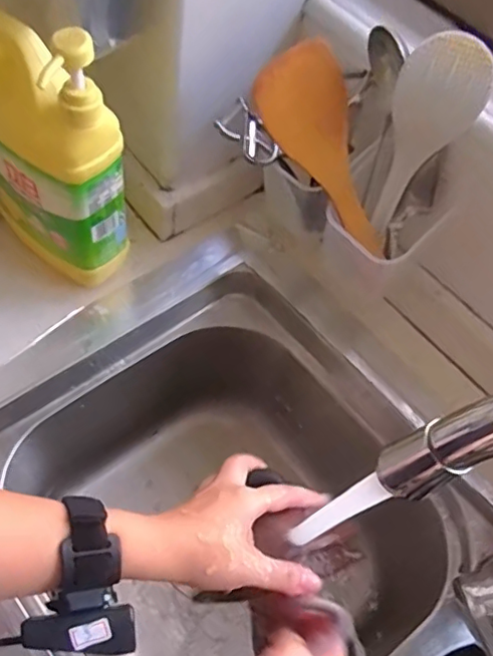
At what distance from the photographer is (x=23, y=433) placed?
54.6cm

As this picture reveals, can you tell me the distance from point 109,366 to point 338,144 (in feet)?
0.970

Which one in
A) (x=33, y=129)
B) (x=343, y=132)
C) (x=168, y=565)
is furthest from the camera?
(x=343, y=132)

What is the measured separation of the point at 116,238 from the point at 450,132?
0.983 feet

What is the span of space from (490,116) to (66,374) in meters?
0.428

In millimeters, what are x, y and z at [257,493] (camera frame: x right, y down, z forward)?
(7, 115, 396)

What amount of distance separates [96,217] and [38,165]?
6.5 cm

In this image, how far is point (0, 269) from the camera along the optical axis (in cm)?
62.0

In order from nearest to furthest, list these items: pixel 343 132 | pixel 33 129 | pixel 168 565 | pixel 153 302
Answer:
pixel 168 565, pixel 33 129, pixel 343 132, pixel 153 302

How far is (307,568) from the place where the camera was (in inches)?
14.81

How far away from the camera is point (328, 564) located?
39.4 centimetres

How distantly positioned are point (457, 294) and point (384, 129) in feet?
0.554

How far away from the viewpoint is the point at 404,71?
0.509m

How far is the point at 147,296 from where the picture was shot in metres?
0.627

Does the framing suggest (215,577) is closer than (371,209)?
Yes

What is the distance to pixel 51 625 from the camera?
1.076 ft

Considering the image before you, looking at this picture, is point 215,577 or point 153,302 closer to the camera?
point 215,577

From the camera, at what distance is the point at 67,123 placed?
452 millimetres

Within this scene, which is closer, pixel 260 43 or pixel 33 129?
pixel 33 129

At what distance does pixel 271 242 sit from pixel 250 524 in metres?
0.391

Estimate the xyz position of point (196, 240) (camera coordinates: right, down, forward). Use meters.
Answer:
(-0.060, -0.096, 0.685)

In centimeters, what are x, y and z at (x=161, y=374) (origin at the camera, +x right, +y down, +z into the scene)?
(-9.4, 5.2, 62.6)

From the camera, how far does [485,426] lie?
9.70 inches
